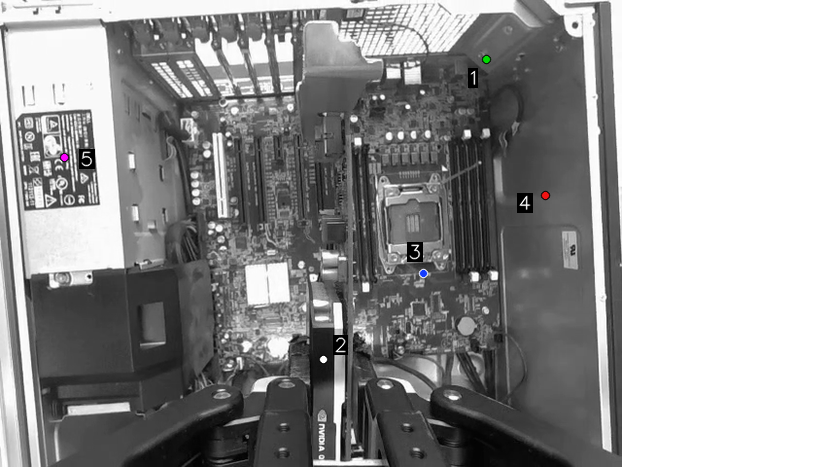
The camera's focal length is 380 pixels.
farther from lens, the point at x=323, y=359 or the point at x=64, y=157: The point at x=64, y=157.
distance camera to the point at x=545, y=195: 32.4 centimetres.
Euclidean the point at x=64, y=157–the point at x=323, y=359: 23.1 centimetres.
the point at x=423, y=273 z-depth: 40.9 centimetres.
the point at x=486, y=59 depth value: 34.2 centimetres.
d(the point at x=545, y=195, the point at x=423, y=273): 13.9 centimetres.
